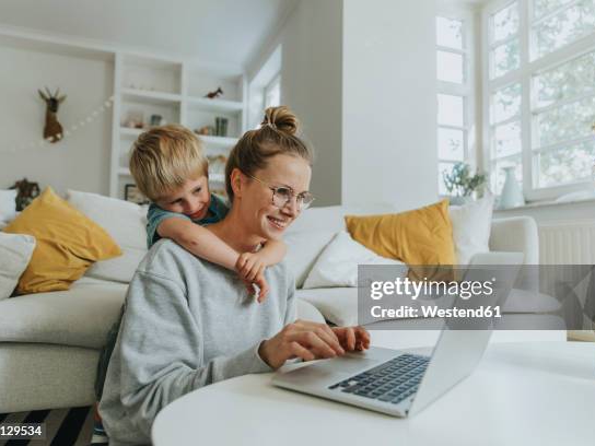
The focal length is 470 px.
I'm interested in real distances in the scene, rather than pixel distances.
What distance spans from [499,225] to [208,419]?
226 cm

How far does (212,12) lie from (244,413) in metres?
4.69

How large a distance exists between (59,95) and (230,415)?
5691 millimetres

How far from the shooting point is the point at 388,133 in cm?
374

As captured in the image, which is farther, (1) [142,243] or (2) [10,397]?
(1) [142,243]

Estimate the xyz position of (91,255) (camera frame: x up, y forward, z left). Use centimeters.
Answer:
(-14, 198, 88)

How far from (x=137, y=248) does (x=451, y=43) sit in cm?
375

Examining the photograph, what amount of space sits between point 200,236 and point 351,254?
4.82 feet

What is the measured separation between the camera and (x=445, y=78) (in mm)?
4504

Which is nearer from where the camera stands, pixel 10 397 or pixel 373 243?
pixel 10 397

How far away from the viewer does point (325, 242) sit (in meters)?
2.37

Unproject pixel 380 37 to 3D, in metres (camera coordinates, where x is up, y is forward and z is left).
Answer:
(1.50, 3.77, -0.67)

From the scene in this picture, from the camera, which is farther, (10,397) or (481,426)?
(10,397)

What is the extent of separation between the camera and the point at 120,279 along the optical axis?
6.91 ft

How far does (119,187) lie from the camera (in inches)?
210

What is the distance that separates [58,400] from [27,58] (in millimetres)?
5072

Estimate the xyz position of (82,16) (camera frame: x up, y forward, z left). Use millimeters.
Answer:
(2075, 4688, 2163)

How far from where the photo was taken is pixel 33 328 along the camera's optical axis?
1355mm

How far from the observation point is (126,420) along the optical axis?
718 millimetres

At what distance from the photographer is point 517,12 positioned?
161 inches

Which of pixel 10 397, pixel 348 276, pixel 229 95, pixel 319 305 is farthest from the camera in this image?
pixel 229 95

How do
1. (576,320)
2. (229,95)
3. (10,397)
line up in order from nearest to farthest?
(10,397) < (576,320) < (229,95)

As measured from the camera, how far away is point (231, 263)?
87 cm
